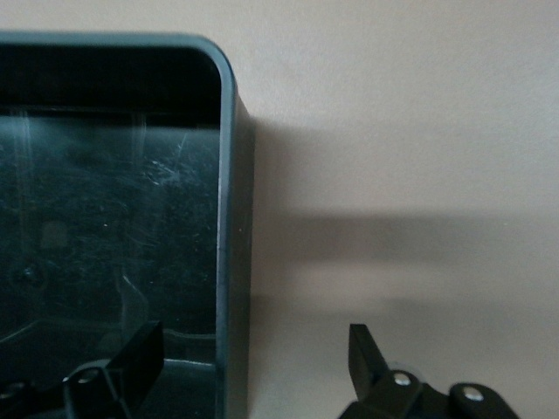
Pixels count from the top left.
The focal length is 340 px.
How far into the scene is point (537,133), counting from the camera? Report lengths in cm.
Looking through the camera, point (537,133) is about 20.0 cm away.

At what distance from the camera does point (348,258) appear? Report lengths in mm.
The estimated depth of point (348,258) from the camera is 220 mm.

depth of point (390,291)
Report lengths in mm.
In camera coordinates, point (390,291) has a depth of 220 mm.

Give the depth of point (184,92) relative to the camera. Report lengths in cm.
Seen from the camera, point (184,92) lies at a depth of 16.6 cm.

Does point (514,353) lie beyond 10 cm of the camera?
Yes.

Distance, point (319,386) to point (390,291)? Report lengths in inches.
A straight line from point (319,386) to point (390,291) would be 3.3 in long.

